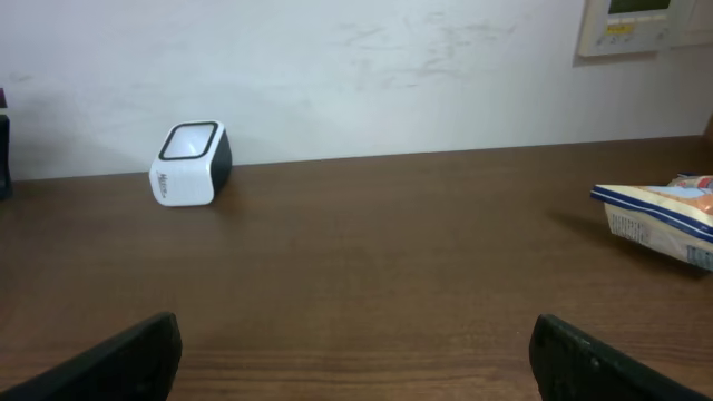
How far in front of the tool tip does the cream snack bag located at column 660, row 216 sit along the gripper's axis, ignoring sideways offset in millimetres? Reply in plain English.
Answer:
Along the gripper's pointing direction, the cream snack bag located at column 660, row 216 lies ahead of the fingertips by 216 mm.
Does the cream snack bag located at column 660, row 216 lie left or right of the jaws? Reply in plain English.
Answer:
With the gripper as reference, the cream snack bag located at column 660, row 216 sits to the right.
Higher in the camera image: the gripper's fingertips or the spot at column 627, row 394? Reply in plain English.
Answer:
The gripper's fingertips are higher in the camera image.
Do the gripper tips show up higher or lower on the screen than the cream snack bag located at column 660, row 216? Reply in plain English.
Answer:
In the picture, the gripper tips appear lower than the cream snack bag located at column 660, row 216.
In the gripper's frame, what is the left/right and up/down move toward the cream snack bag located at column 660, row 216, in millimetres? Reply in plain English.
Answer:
The in-plane displacement from the gripper axis to the cream snack bag located at column 660, row 216 amounts to 274 mm right and 77 mm down.
